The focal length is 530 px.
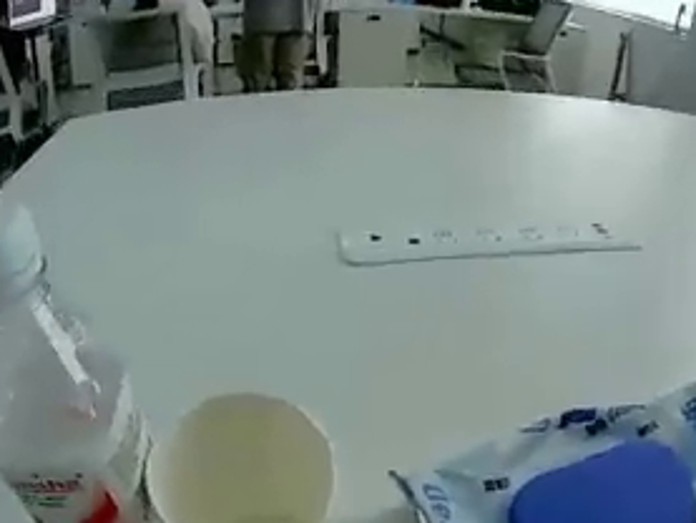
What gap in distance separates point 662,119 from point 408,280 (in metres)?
0.877

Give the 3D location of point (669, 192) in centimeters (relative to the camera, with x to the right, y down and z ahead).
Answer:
(41.3, -10.4, 59.9)

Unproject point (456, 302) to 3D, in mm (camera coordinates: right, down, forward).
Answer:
(79, 30, 384)

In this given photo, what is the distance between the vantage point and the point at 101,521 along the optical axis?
0.491 ft

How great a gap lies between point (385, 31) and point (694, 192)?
8.841 ft

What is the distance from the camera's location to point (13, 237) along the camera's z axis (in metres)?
0.120

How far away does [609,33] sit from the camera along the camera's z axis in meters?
3.310

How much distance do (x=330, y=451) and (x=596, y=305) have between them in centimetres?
28.8

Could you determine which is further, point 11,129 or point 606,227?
point 11,129

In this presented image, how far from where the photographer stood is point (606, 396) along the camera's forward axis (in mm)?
299

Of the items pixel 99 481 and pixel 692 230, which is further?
pixel 692 230

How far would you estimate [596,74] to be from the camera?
3.468 meters

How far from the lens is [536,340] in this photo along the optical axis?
34.6cm

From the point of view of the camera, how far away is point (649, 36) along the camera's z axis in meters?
1.369

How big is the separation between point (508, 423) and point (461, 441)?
0.106 feet

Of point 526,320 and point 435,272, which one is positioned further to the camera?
point 435,272

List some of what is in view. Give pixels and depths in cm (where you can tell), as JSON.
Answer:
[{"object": "blue lid", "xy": [604, 501], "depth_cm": 22.1}, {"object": "big white table", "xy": [368, 142], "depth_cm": 68.4}, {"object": "white power strip", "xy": [488, 242], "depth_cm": 45.8}, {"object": "clear water bottle", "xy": [64, 416]}, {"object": "white paper cup", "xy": [239, 484], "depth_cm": 21.1}]

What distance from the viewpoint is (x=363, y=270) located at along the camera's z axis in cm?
42.2
